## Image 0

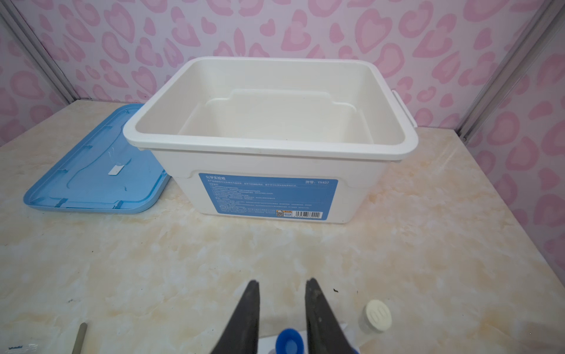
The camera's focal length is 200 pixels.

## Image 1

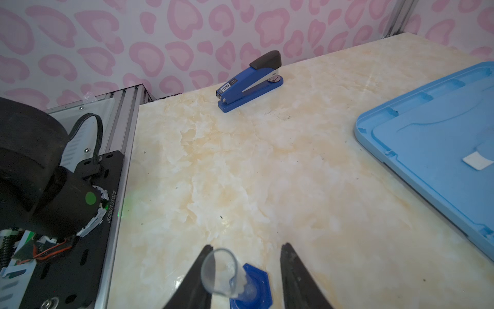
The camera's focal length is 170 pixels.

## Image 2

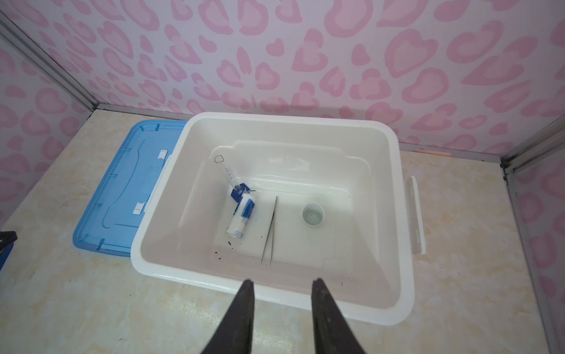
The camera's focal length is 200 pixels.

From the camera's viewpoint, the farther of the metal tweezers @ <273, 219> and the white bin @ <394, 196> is the metal tweezers.
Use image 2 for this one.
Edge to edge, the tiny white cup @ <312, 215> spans 4.6 centimetres.
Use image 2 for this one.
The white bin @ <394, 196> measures 32.7 centimetres across.
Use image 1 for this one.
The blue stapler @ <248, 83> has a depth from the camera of 33.2 centimetres.
